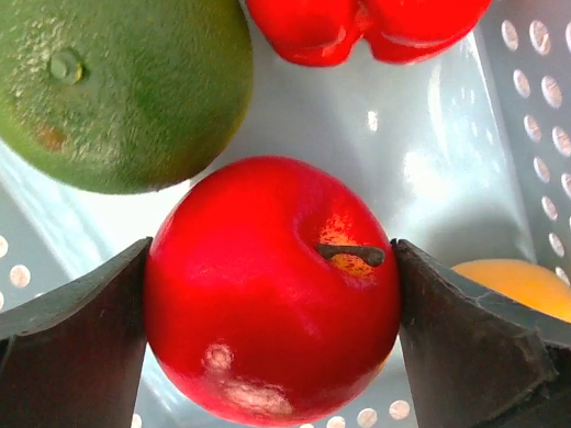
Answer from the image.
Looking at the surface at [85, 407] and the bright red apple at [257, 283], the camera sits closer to the surface at [85, 407].
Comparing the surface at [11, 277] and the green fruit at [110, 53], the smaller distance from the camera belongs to the green fruit at [110, 53].
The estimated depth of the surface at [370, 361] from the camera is 107 mm.
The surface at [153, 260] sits 113 mm from the camera.
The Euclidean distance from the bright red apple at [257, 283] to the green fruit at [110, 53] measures 62 mm.
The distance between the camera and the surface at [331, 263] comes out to 107 mm.
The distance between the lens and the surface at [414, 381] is 92 mm.
